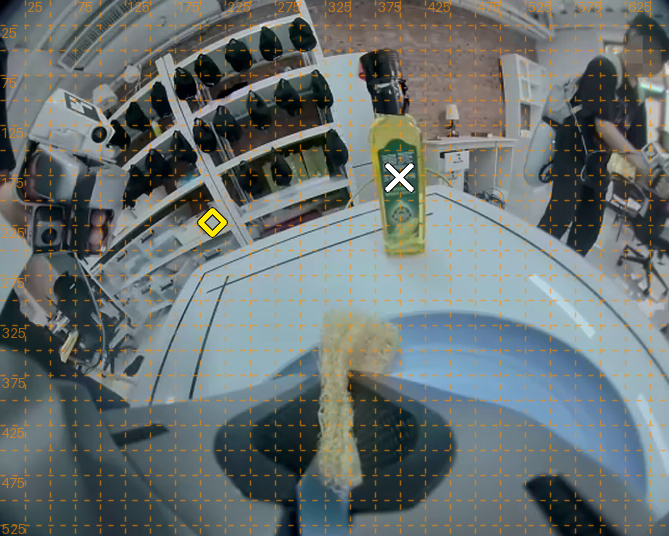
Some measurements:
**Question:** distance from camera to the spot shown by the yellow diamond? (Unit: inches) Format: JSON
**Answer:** {"result_in": 55.1}

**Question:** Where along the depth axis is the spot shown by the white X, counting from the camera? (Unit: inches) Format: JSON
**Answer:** {"result_in": 6.3}

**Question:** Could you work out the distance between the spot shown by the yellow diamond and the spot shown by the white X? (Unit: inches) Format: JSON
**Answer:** {"result_in": 65.5}

